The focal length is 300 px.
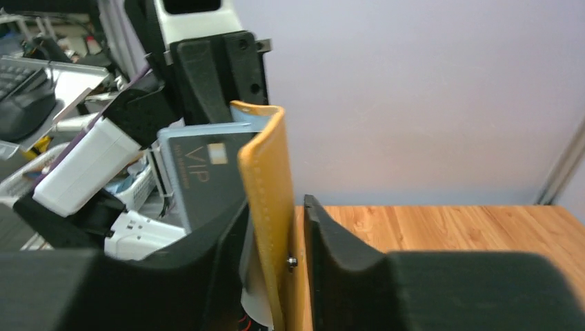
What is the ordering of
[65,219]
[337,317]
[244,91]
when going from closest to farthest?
[337,317], [244,91], [65,219]

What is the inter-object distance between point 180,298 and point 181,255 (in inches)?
0.90

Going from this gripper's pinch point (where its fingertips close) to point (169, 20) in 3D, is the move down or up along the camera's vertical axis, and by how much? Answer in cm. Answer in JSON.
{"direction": "up", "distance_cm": 12.1}

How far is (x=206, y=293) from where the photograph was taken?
6.2 cm

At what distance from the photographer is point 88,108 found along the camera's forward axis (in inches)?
23.79

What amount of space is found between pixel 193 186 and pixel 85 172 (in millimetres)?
292

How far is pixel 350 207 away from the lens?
2.541 feet

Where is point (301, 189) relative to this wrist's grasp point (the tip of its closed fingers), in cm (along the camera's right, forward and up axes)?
(3.6, 64.3, -4.8)

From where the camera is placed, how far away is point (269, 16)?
56.4 centimetres

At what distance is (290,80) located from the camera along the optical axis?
63.2cm

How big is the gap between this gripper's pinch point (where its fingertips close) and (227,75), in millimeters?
110

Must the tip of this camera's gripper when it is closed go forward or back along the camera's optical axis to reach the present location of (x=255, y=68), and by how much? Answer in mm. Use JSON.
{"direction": "forward", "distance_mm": 63}

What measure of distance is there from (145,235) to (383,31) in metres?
0.558

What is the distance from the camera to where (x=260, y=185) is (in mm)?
93

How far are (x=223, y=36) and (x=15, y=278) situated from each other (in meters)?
0.202

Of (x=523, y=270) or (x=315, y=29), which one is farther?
(x=315, y=29)

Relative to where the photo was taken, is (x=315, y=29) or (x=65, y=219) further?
(x=315, y=29)

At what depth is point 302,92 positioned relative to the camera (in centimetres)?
64.8

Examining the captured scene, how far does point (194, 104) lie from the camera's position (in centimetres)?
21.1

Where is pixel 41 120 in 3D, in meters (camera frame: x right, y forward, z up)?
(-0.357, 0.421, 0.062)

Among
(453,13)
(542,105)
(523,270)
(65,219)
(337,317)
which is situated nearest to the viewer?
(523,270)

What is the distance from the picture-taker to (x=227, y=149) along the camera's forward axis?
14.3cm

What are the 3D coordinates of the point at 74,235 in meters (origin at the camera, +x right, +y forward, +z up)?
(-0.297, 0.406, -0.099)

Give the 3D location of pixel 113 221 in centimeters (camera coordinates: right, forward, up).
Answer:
(-26.4, 44.1, -8.6)

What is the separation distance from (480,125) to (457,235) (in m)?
0.260

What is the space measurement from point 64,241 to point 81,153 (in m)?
0.151
